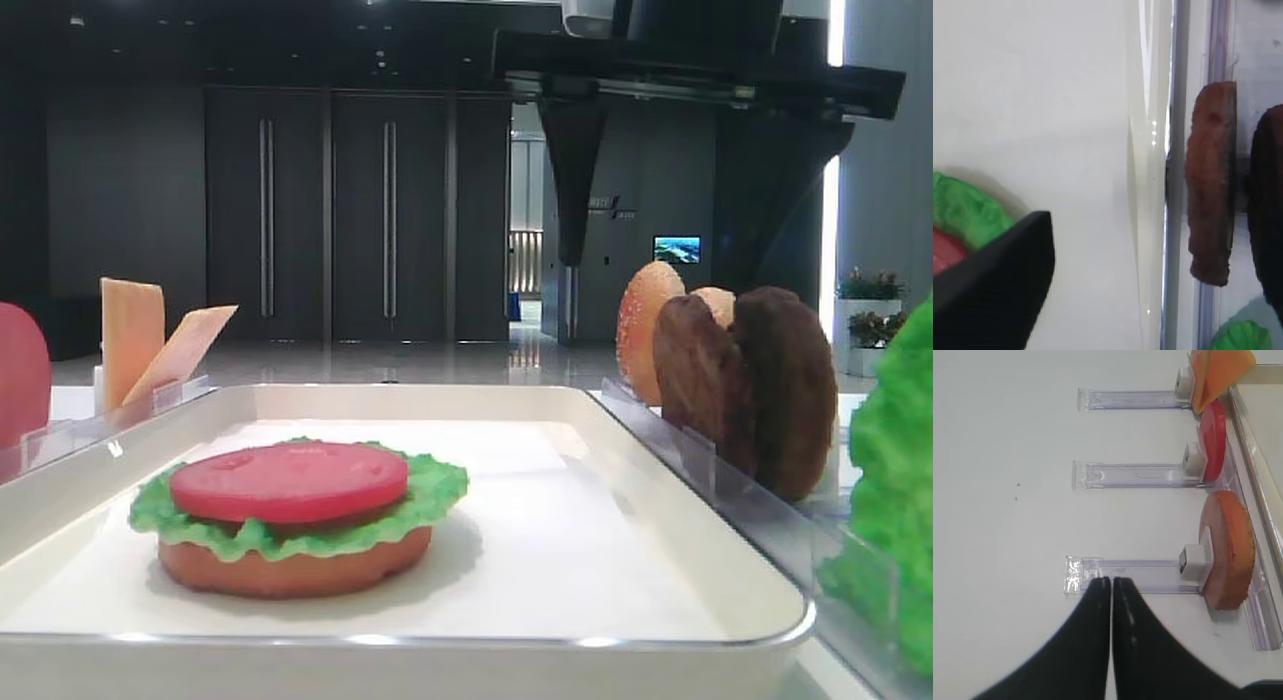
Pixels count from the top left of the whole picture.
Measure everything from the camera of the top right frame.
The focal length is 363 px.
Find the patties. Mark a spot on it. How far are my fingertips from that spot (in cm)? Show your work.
Where the fingertips would meet: at (1156, 234), depth ≈ 12.2 cm
Patties: at (1212, 201), depth ≈ 13.4 cm
Ahead = object depth - fingertip depth = 13.4 - 12.2 = 1.2 cm
Right of the fingertips ≈ 2.0 cm
Down from the fingertips ≈ -1.0 cm
Straight-line distance = √(ahead² + right² + down²) = √(1.2² + 2.0² + (-1.0)²) = 2.5 cm
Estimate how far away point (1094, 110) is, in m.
0.224
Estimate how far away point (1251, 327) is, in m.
0.208
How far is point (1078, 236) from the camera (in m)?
0.233
